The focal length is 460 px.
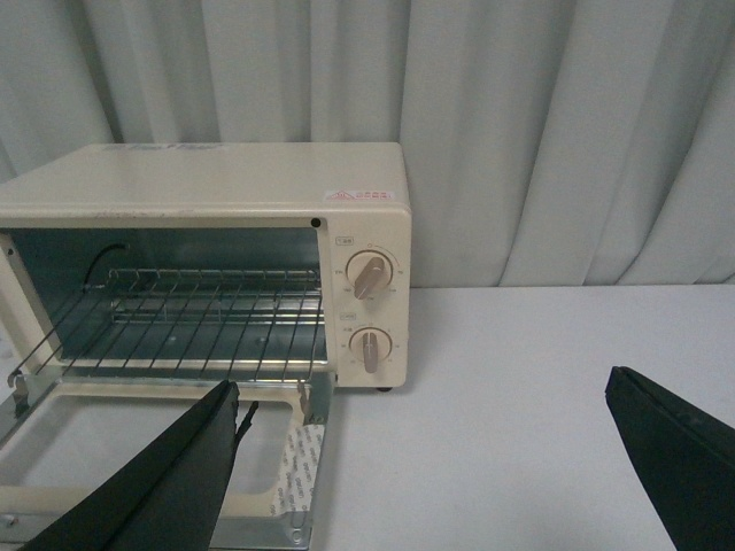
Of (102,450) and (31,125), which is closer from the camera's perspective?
(102,450)

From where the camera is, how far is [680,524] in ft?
0.265

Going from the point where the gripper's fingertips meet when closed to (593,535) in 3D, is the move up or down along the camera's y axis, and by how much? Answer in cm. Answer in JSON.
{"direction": "down", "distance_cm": 16.6}

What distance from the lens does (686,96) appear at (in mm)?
481

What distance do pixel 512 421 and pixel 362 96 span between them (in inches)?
14.34

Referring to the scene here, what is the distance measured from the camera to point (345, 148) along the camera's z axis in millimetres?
488

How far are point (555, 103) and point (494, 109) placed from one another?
0.201ft

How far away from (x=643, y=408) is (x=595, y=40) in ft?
1.490

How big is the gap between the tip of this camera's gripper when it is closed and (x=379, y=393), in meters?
0.371

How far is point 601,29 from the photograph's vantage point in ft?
1.387

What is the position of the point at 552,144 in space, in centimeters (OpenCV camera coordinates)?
(19.9, -14.8, 49.0)

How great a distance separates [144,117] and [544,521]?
0.561 metres

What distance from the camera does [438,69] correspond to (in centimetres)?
45.9

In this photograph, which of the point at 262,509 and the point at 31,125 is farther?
the point at 31,125

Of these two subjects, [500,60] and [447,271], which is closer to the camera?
[500,60]

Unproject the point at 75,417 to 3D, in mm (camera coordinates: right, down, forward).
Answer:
(-277, 129, 428)

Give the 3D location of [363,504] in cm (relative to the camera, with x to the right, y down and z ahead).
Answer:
(-0.4, 17.5, 35.7)

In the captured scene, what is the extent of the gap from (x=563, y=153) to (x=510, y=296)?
0.201 meters

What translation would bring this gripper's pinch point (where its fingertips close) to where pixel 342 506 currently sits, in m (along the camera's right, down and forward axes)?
(-0.028, 0.154, 0.254)

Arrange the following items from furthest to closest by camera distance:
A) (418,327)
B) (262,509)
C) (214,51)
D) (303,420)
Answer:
(418,327) → (214,51) → (303,420) → (262,509)

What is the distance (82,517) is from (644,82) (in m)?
0.547

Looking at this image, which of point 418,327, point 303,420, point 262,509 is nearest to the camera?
point 262,509

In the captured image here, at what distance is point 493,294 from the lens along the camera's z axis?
0.617 meters

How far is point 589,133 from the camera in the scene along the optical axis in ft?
1.573

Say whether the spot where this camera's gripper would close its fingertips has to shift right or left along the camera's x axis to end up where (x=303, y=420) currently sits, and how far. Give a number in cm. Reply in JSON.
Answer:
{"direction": "left", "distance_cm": 6.0}

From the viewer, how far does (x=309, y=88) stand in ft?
1.596

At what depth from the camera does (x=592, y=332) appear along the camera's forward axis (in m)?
0.549
